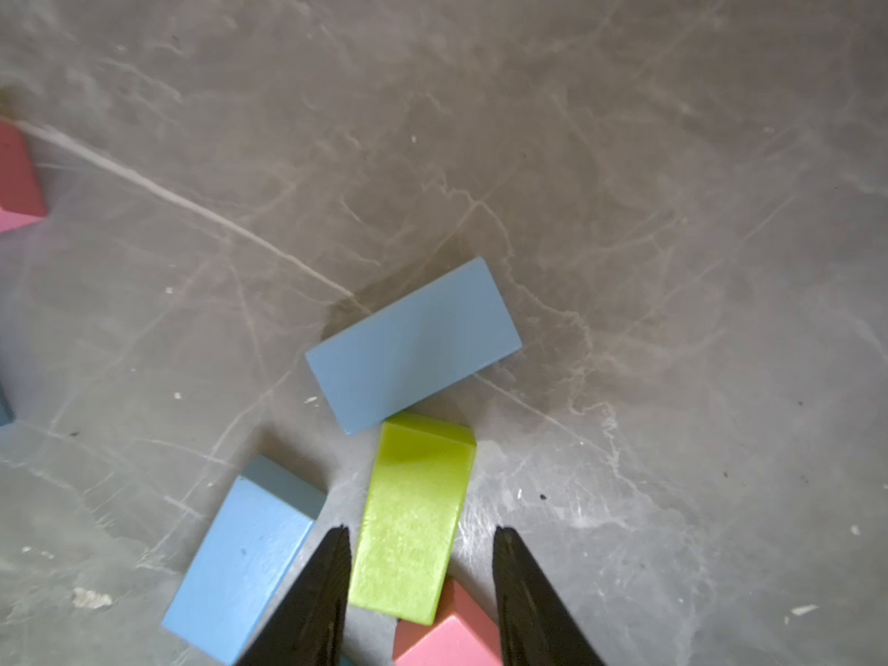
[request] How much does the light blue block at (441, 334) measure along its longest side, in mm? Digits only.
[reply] 60
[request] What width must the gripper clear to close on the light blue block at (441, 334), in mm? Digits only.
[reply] 28
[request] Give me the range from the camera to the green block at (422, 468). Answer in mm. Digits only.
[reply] 112
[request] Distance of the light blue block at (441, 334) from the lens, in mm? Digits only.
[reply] 114
